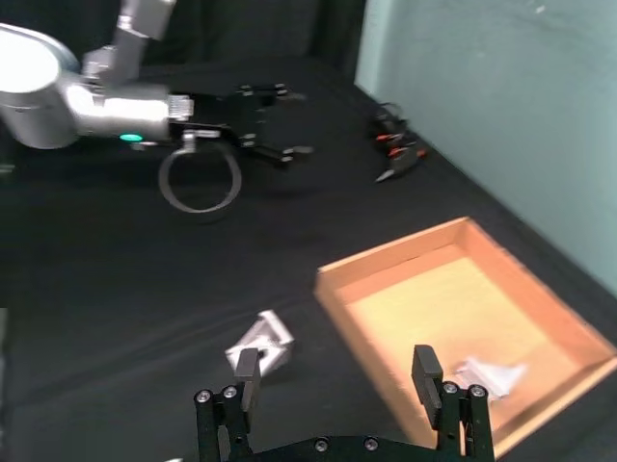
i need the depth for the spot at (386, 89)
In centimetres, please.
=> I'd estimate 111.3 centimetres.
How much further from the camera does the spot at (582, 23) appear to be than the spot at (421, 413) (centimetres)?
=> Estimated 35.3 centimetres.
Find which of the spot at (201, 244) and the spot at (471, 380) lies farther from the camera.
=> It would be the spot at (201, 244).
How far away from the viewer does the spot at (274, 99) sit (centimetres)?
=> Approximately 43.4 centimetres.
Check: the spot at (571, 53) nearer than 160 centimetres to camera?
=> yes
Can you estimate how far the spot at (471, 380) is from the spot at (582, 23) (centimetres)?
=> They're about 65.2 centimetres apart.
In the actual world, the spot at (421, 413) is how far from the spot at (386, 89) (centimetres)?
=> Close to 101.0 centimetres.
